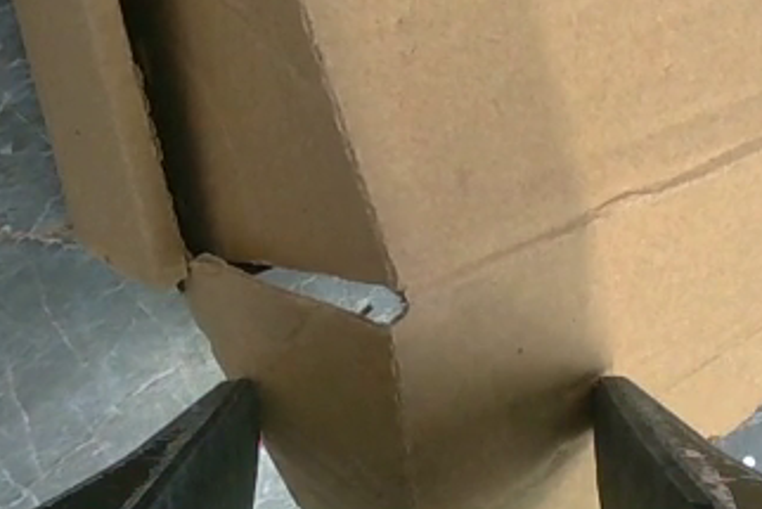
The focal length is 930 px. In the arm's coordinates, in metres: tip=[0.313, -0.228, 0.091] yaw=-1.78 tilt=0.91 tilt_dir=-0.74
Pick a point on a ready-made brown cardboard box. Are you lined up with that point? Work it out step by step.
Ready-made brown cardboard box: at (621, 36)
Where the gripper would land if it went straight down: (413, 397)
Error right in the image ≈ 0.022 m
Error up in the image ≈ 0.056 m
Image right, in the arm's axes = (cos(yaw), sin(yaw)) = (cos(-1.78), sin(-1.78)) = (-0.208, -0.978)
Image up, in the arm's axes = (-sin(yaw), cos(yaw)) = (0.978, -0.208)
Move = error right × image right + error up × image up = 0.022 × (-0.208, -0.978) + 0.056 × (0.978, -0.208) = (0.050, -0.033) m
New position = tip + move = (0.313, -0.228) + (0.050, -0.033) = (0.363, -0.261) m
Distance to move = √(0.050² + (-0.033)²) = 0.060 m
Lined up (within 0.02 m)? 0.060 ≥ 0.02, so no
